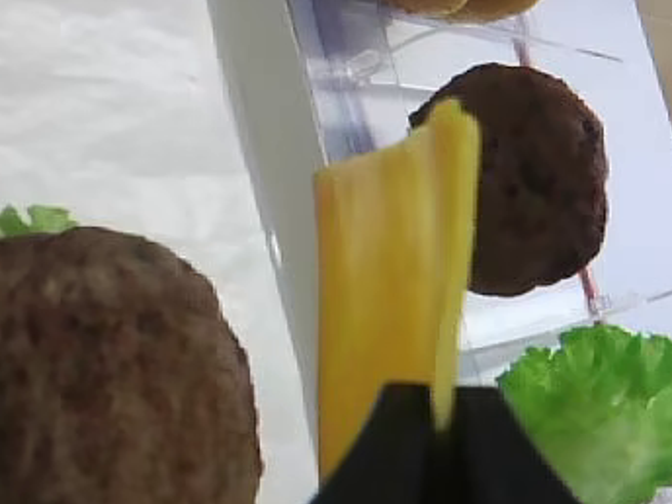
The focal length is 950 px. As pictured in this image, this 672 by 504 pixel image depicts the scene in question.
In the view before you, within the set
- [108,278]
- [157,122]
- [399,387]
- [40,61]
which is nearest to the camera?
[399,387]

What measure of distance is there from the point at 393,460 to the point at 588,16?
55.7 centimetres

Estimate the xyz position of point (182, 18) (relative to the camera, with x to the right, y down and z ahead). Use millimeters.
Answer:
(-51, -79, 330)

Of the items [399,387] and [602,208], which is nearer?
[399,387]

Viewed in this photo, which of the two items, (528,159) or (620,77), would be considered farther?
(620,77)

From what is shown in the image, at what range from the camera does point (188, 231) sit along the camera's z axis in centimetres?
30.5

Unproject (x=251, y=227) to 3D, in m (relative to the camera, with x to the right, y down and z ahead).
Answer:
(-0.028, -0.008, 0.325)

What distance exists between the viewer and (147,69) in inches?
12.31

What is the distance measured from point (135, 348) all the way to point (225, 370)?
0.023 metres

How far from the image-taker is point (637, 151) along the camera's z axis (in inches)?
23.69

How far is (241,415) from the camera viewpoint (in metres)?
0.241

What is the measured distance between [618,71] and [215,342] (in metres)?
0.451

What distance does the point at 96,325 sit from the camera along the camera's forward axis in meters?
0.226

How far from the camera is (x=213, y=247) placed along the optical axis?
311 mm

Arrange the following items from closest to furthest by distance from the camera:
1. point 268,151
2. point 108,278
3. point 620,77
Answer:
point 108,278, point 268,151, point 620,77

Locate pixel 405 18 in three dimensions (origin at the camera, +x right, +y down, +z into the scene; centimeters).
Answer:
(3.1, -10.5, 42.8)

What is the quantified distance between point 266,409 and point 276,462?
0.017 meters

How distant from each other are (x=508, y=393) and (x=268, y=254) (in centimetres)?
11.5

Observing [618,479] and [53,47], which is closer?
[53,47]

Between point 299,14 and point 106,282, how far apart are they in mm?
183

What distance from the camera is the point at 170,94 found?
1.038 feet

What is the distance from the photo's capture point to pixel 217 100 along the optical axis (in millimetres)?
331

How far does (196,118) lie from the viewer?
32.2cm
